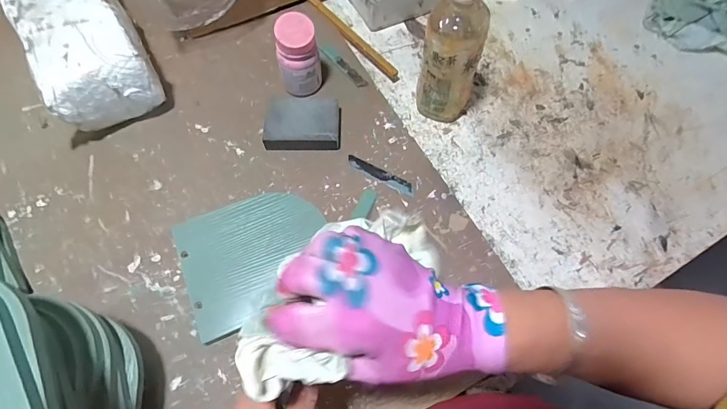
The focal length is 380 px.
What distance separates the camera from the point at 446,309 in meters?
0.241

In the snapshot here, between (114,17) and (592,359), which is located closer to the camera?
(592,359)

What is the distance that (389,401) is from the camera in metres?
0.403

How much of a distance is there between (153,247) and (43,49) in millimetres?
259

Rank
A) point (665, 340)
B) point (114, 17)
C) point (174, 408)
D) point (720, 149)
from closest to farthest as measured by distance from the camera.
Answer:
point (665, 340) → point (174, 408) → point (114, 17) → point (720, 149)

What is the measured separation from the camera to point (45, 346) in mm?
301

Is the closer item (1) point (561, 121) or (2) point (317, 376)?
(2) point (317, 376)

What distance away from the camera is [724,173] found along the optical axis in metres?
0.525

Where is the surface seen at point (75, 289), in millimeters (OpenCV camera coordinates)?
(-332, 97, 443)

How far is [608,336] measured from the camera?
0.242 m

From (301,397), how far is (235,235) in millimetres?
243

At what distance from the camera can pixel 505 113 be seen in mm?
575

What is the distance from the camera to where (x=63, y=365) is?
30.5cm

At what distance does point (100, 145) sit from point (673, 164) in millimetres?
783

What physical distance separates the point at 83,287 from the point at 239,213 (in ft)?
0.636

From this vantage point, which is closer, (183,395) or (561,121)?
(183,395)

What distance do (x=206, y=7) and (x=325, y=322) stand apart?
20.47 inches

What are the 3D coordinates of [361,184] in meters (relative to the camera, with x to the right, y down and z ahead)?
(-0.002, -0.026, 0.504)

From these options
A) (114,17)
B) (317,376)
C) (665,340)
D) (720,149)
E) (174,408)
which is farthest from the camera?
(720,149)

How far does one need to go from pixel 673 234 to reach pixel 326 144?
1.506ft

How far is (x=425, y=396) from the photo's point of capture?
40.1 centimetres

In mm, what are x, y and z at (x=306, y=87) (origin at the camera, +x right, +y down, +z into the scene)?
(-80, -165, 542)

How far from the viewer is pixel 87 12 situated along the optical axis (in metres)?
0.472
